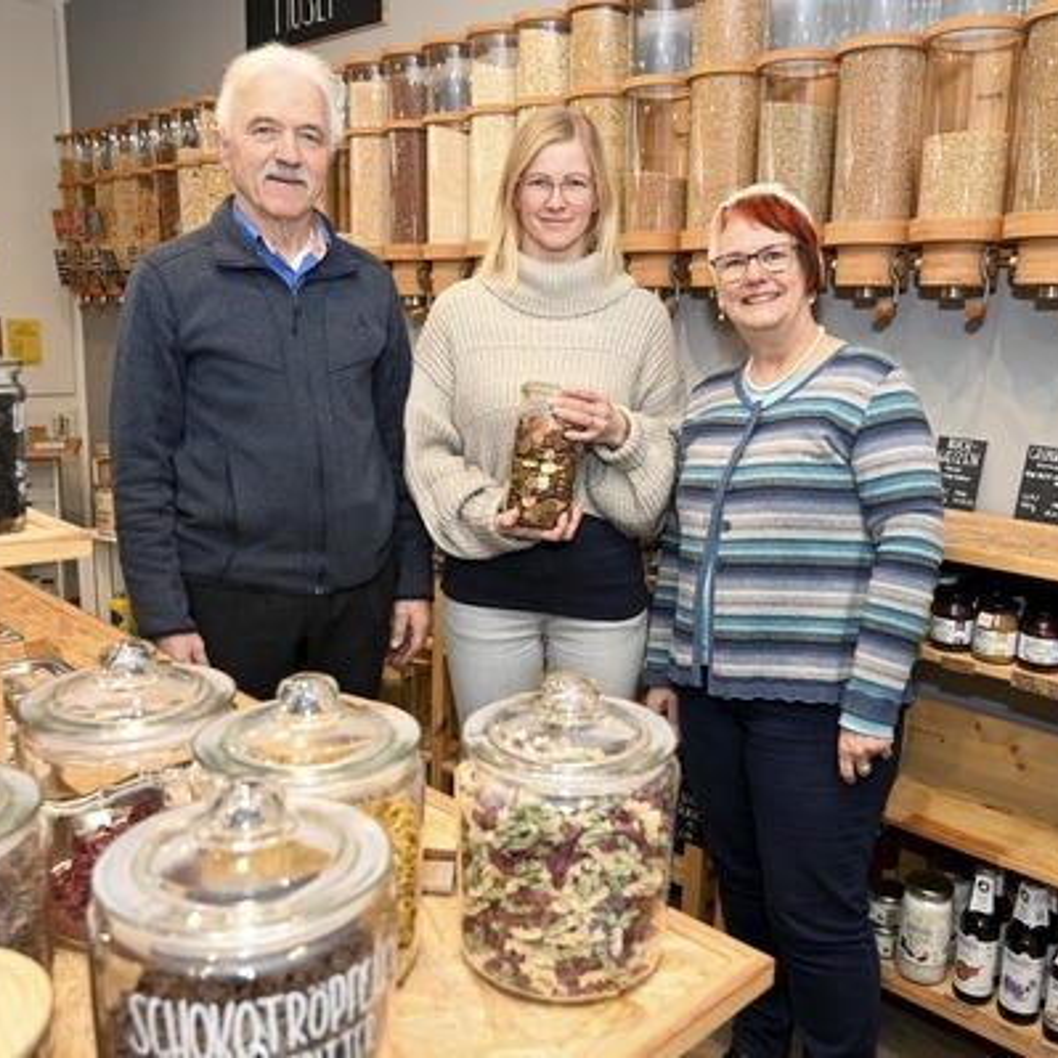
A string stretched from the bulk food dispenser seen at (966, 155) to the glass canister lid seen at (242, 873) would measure 1.66 meters.
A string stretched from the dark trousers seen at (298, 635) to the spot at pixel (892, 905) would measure 1.15 meters.
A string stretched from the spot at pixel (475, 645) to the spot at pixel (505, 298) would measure 0.53 meters.
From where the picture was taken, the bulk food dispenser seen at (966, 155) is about 2.06 meters away.
